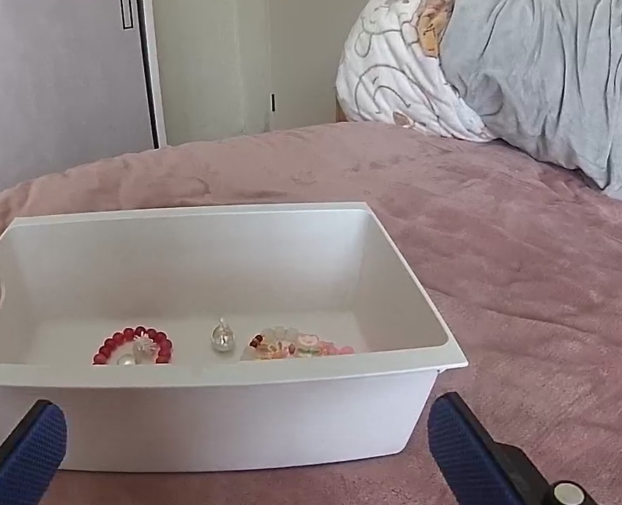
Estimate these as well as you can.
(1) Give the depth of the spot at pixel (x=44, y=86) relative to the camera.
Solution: The camera is 136.4 cm from the spot at pixel (x=44, y=86).
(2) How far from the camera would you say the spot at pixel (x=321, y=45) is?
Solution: Maybe 210.9 cm.
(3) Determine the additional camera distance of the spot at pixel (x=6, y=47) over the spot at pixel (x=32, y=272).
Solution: 89.4 cm farther.
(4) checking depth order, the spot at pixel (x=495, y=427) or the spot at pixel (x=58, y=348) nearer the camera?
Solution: The spot at pixel (x=495, y=427) is closest.
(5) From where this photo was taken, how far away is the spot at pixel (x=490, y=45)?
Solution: Roughly 73.8 cm from the viewpoint.
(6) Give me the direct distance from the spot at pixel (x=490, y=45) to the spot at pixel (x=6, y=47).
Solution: roughly 152.6 cm
